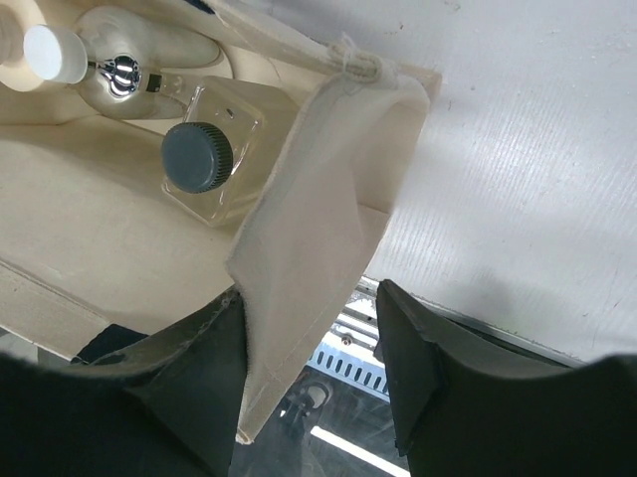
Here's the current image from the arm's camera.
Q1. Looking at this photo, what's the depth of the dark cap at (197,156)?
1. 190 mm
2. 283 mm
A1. 1

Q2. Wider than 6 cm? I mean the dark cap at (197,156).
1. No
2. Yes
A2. 1

